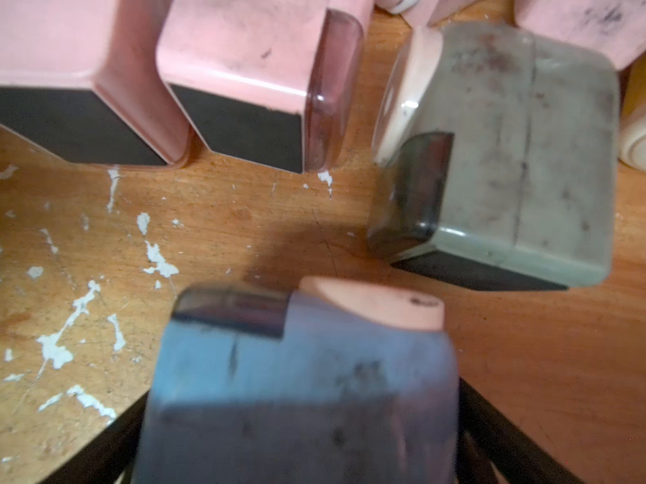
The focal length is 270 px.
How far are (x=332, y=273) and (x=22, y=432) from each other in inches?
5.72

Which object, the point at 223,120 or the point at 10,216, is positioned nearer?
the point at 223,120

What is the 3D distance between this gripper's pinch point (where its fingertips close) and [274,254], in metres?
0.057

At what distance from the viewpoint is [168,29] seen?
3.19 inches

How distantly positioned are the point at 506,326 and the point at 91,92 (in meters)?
0.176

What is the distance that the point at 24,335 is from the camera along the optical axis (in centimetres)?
11.5

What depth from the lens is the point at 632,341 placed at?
0.130 metres

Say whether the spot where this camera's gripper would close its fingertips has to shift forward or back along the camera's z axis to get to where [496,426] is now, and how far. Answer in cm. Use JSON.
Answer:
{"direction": "back", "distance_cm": 2.1}

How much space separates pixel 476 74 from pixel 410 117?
0.021 meters

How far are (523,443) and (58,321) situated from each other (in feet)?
0.573

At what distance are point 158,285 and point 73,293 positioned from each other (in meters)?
0.038

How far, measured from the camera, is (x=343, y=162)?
5.39 inches

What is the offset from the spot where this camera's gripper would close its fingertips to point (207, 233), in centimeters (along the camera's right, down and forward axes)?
(-5.2, -5.3, 3.1)

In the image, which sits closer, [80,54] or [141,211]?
[80,54]

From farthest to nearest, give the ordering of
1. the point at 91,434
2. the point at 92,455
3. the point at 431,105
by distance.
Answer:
the point at 91,434, the point at 431,105, the point at 92,455

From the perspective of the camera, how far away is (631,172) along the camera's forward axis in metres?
0.145

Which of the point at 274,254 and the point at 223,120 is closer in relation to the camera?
the point at 223,120

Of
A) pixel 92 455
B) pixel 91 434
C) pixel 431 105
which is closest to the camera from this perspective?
pixel 92 455

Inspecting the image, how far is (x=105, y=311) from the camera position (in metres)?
0.118

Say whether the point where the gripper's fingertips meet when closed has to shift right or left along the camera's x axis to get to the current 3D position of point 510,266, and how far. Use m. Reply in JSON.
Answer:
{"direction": "right", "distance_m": 0.057}

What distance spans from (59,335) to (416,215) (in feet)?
0.510

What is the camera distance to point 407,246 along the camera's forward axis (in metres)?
0.090

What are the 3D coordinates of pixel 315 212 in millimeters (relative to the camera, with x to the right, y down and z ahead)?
(-4, -14, 132)

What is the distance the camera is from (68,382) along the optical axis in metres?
0.113

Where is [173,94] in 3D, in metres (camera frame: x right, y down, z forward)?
(-0.052, -0.047, 0.090)

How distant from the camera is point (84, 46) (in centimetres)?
7.1

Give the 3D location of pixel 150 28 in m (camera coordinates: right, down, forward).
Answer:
(-0.057, -0.066, 0.086)
